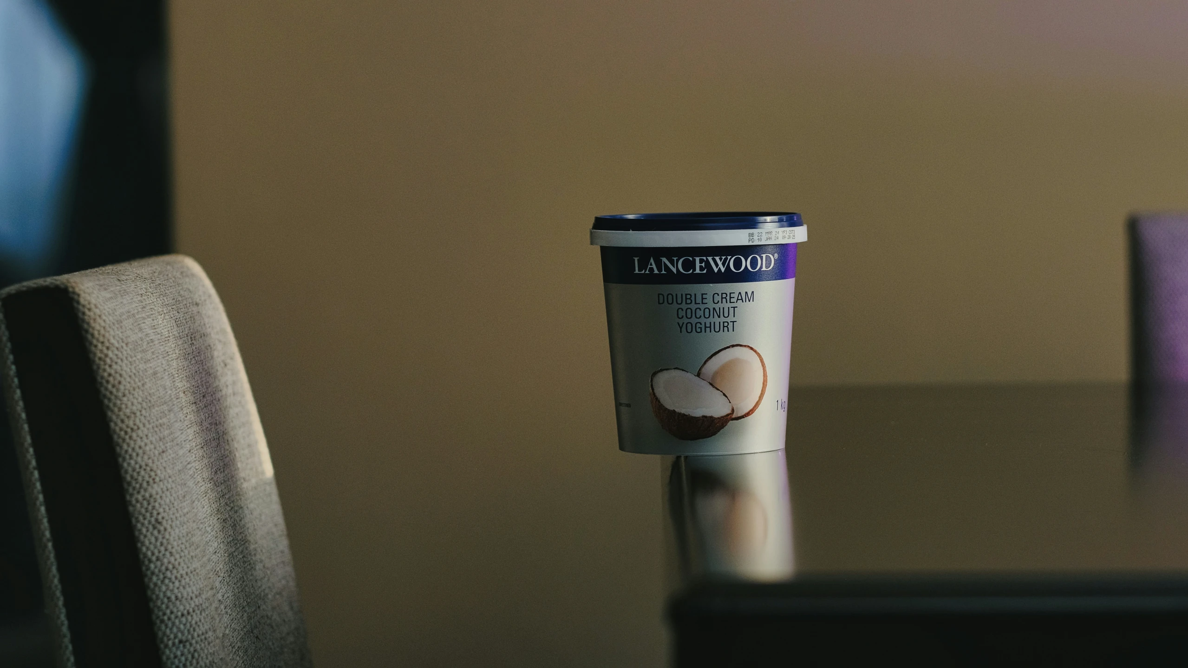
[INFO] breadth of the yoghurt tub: 14 centimetres
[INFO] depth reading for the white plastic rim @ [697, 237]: 93 centimetres
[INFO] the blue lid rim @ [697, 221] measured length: 12 centimetres
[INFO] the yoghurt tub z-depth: 94 centimetres
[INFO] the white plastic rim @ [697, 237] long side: 12 centimetres
